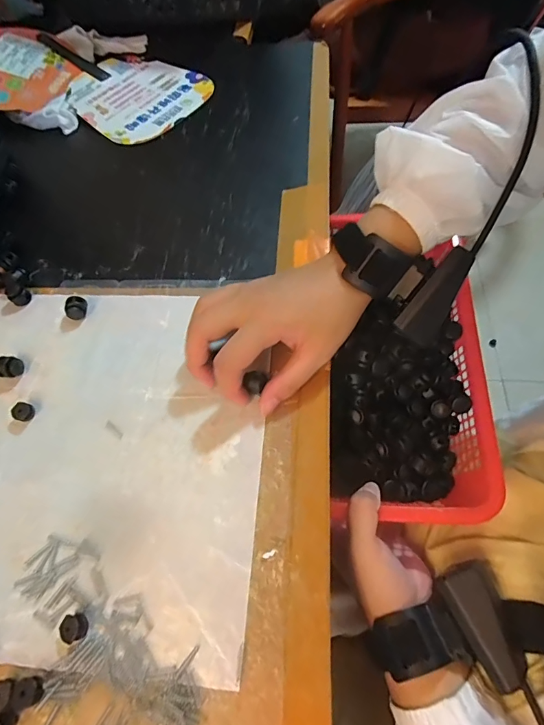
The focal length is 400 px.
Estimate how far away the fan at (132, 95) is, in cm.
50.0
